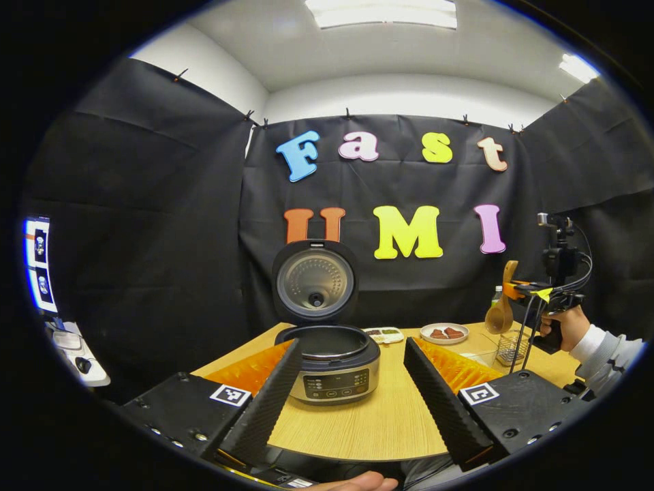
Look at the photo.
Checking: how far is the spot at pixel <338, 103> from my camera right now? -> around 174.2 centimeters
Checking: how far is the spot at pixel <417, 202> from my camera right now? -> around 107.8 centimeters
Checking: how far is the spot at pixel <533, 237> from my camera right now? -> around 84.6 centimeters
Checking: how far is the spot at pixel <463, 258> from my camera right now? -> around 97.2 centimeters
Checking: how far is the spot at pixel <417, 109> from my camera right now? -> around 117.2 centimeters
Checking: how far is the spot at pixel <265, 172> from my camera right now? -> around 123.5 centimeters
